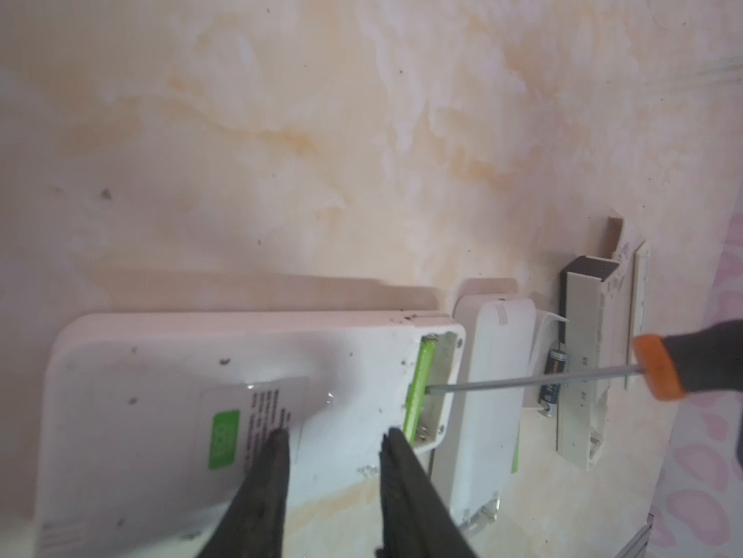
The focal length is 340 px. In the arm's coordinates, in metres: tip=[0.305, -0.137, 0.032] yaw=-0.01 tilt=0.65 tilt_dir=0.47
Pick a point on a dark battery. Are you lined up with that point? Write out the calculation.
Dark battery: pixel (557, 356)
Going straight down, the gripper lands at: (311, 428)
Offset right in the picture ≈ 0.196 m
Offset up in the picture ≈ -0.038 m (as if seen from straight overhead; perspective puts the point's pixel above the landing spot)
Picture right, in the arm's axes = (cos(yaw), sin(yaw)) = (cos(-0.01), sin(-0.01)) = (1.000, -0.010)
Picture up, in the arm's axes = (-sin(yaw), cos(yaw)) = (0.010, 1.000)
Move = offset right * picture right + offset up * picture up = 0.196 * (1.000, -0.010) + (-0.038) * (0.010, 1.000) = (0.196, -0.040) m
Target = tip + move = (0.305, -0.137) + (0.196, -0.040) = (0.501, -0.177) m
Length of the move = sqrt(0.196^2 + (-0.040)^2) = 0.200 m
Lined up (within 0.02 m)? 0.200 >= 0.02, so no
